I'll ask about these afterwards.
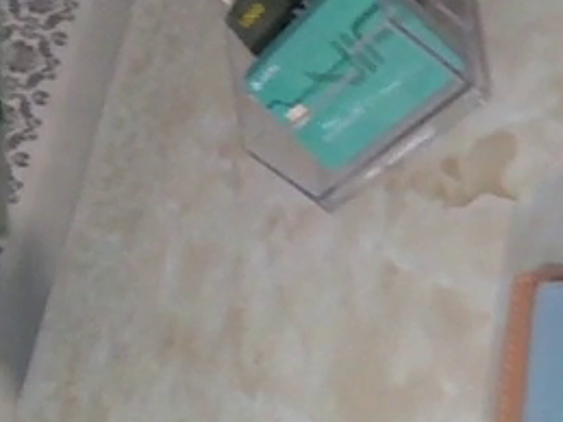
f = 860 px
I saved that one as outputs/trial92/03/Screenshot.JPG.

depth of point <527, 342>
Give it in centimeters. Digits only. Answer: 25.3
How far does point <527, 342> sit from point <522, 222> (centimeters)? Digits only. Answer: 4.3
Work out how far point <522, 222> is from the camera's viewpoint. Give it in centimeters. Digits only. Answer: 27.7
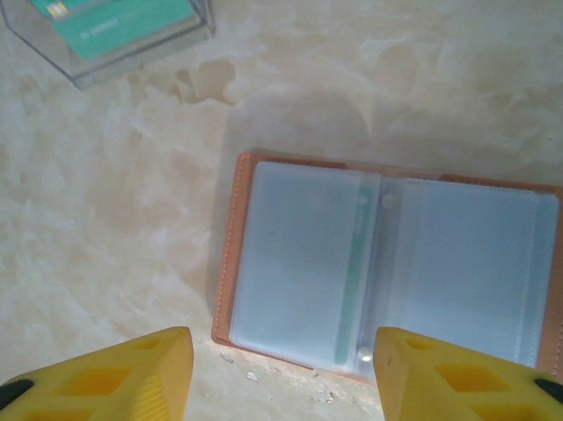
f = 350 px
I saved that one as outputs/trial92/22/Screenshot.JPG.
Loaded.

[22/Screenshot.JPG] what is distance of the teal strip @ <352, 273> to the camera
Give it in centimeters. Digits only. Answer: 16.3
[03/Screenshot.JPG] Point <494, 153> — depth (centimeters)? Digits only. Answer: 29.8
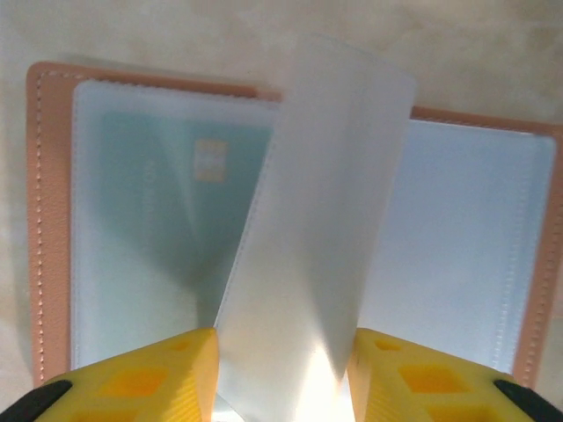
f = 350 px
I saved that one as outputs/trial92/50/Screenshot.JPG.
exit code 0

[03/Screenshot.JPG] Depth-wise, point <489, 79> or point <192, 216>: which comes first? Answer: point <489, 79>
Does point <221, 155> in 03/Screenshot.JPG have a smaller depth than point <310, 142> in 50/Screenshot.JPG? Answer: no
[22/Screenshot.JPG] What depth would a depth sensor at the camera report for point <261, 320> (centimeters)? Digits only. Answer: 17.6
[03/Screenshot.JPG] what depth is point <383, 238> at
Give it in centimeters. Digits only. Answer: 34.4
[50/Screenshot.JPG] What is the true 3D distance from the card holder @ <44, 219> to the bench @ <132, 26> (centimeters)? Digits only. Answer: 6.0
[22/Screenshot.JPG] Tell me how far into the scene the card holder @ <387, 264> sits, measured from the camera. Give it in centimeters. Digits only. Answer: 15.8
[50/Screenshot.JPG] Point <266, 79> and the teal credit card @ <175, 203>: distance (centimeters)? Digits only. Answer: 4.4
